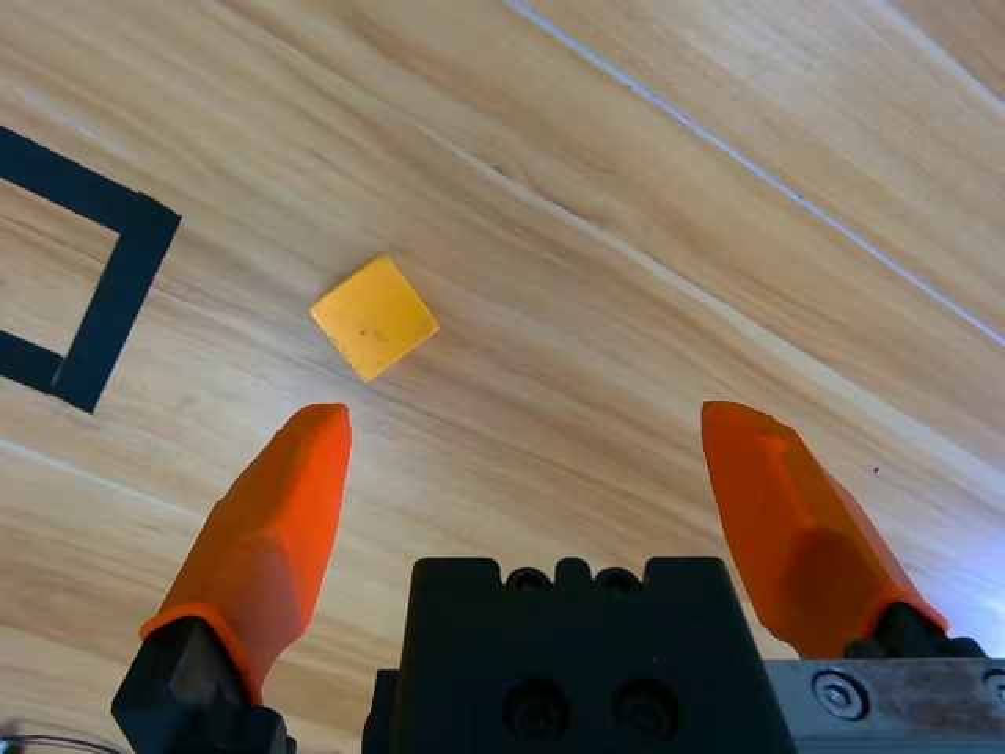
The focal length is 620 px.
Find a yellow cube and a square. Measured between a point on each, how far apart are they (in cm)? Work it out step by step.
Yellow cube: pixel (374, 316), depth ≈ 28.9 cm
Square: pixel (110, 299), depth ≈ 27.5 cm
Gap across the image ≈ 11.7 cm
Depth gap = 28.9 - 27.5 = 1.4 cm
Straight-line distance = √(gap across the image² + depth gap²) = √(11.7² + 1.4²) = 11.8 cm
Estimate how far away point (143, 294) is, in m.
0.28
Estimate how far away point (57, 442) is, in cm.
28.5
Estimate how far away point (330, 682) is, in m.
0.34
